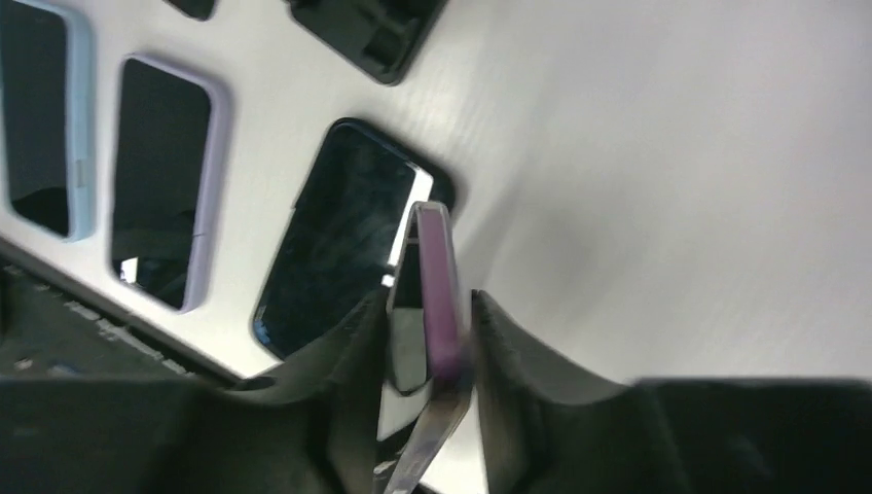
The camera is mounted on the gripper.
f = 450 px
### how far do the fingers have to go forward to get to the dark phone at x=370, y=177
About 8.6 centimeters.

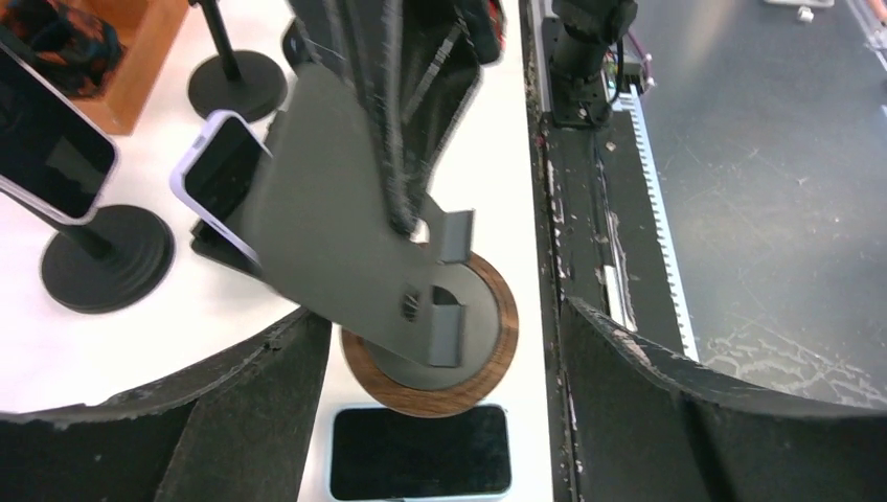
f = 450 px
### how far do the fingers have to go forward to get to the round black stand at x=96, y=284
About 15.9 centimeters.

